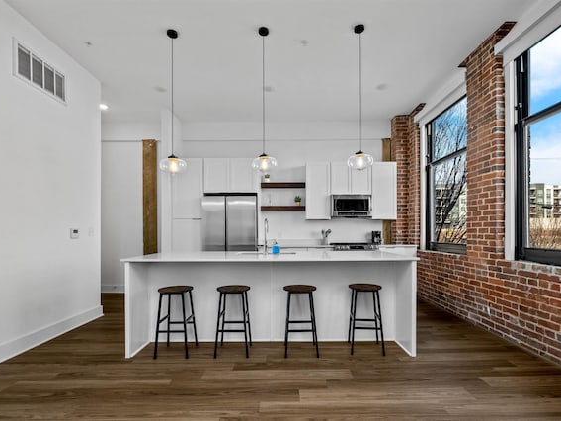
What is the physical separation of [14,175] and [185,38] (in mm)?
2086

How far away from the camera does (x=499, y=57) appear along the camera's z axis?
3.43 m

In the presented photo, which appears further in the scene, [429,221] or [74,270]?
[429,221]

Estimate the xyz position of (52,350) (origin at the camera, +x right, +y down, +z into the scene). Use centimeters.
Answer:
(-215, 132, 324)

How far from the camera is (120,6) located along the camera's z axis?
119 inches

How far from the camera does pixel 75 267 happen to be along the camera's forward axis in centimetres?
397

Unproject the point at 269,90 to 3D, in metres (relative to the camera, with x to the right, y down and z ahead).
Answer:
(-0.16, -1.72, 4.86)

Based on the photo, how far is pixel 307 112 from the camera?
581 cm

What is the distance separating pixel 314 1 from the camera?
2.95 metres

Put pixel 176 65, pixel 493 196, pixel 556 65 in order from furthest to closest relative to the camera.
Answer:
pixel 176 65 → pixel 493 196 → pixel 556 65

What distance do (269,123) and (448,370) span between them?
491 centimetres

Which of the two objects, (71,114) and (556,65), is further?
(71,114)

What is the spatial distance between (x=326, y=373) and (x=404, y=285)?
3.67 ft

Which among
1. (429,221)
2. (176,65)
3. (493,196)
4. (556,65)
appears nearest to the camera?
(556,65)

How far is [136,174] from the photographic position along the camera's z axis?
6.29m

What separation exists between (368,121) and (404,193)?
1.49m

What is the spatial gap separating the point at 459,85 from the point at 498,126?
1.14 metres

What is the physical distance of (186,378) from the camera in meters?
2.62

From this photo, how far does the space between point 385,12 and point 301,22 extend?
0.77 metres

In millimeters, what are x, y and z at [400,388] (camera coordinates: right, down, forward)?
(862, 1279, 2425)

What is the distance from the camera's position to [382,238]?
618 cm

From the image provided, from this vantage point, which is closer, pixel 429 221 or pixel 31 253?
pixel 31 253

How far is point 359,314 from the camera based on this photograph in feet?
11.3
